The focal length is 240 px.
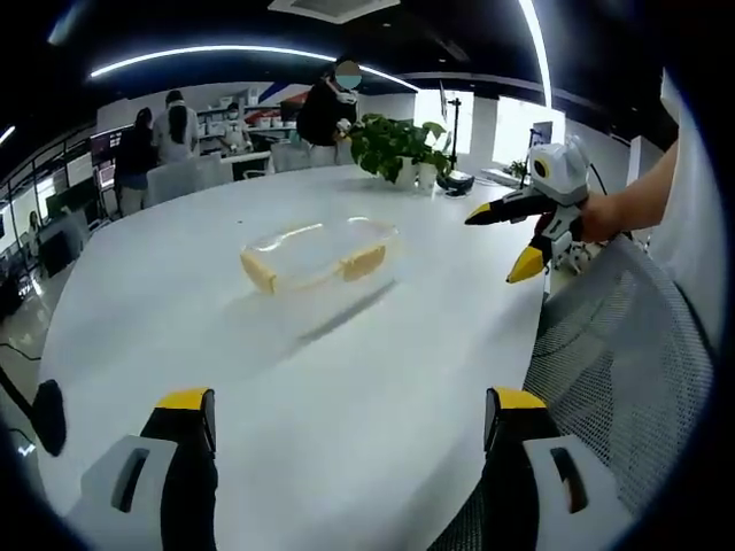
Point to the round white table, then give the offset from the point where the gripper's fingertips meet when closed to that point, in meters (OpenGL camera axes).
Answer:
[230, 379], offset (-0.117, -0.041, -0.058)

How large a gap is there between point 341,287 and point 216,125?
16.178 ft

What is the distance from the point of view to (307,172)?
1.13 metres

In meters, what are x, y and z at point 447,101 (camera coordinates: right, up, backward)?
(0.778, 1.620, -1.700)

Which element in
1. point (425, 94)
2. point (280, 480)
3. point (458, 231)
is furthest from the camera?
point (425, 94)

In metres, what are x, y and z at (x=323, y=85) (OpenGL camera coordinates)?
(-0.282, 1.387, -1.331)

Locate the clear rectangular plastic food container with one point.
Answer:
[319, 251]

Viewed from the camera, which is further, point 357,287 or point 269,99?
point 269,99

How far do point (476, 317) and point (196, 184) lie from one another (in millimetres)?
1645

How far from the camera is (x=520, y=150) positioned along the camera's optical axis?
3.68 metres

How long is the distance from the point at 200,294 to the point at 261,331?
0.414 ft

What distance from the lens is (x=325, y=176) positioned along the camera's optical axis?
1.04 metres

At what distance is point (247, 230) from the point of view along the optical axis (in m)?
0.47

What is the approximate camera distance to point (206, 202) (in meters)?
0.69

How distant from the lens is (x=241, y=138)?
358.7 centimetres

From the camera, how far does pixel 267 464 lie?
126mm

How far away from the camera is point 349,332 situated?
9.77 inches

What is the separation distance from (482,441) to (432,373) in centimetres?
8.1
